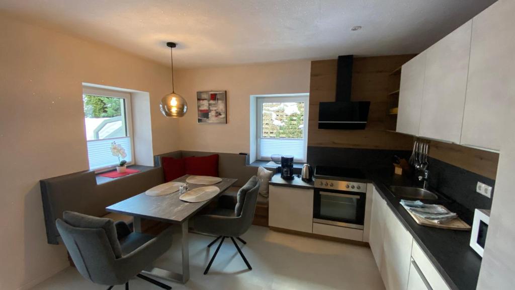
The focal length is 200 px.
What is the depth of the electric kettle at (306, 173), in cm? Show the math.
Edge pixels: (307, 163), (306, 182)
Real size ≈ 25.2 cm
Size in the image = √((307 - 306)² + (182 - 163)²) = 19 px
Distance from the camera = focal length · real size / size in the image = 200 · 25.2 / 19 = 265.3 cm
